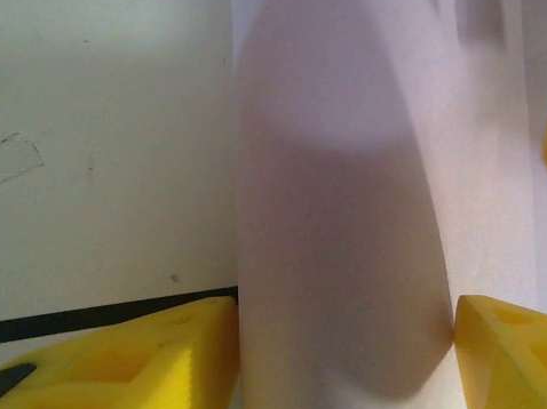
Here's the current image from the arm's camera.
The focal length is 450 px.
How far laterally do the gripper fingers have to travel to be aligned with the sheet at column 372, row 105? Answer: right 0.6 cm
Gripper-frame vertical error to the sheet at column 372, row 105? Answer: up 3.8 cm
